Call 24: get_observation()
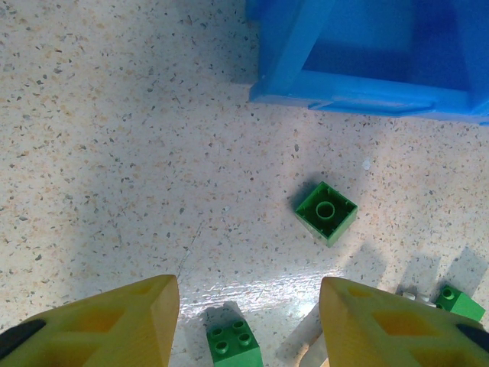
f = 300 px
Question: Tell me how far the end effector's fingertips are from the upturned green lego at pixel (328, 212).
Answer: 13.5cm.

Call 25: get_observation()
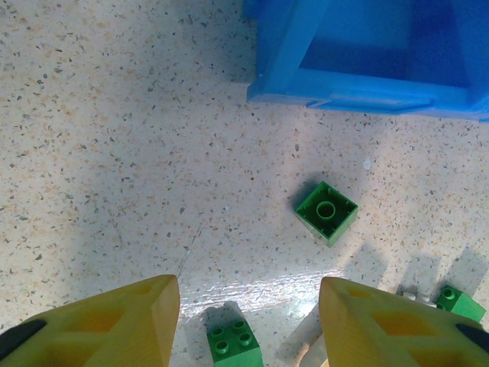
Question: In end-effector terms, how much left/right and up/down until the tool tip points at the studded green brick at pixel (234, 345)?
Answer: Left by 0.9cm, then down by 11.5cm.

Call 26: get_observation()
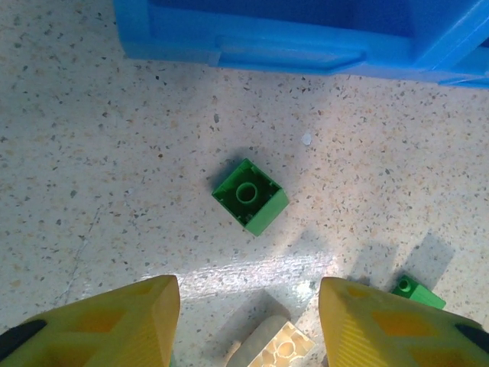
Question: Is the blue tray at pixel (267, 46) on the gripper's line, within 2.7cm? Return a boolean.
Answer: False

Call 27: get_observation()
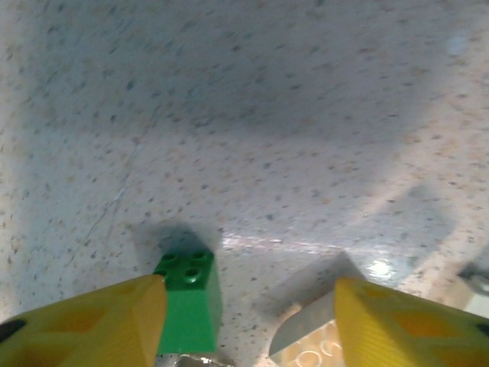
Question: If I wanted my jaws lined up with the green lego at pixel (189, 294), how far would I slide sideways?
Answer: Left by 2.8cm.

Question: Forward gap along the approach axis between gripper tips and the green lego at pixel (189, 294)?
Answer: 3.3cm.

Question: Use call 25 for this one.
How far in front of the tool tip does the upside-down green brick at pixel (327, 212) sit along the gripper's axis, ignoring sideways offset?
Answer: 11.5cm.

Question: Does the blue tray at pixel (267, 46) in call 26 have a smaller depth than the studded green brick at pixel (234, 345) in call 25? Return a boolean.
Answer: True

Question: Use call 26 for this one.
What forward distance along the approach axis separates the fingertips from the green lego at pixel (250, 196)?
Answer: 8.9cm.

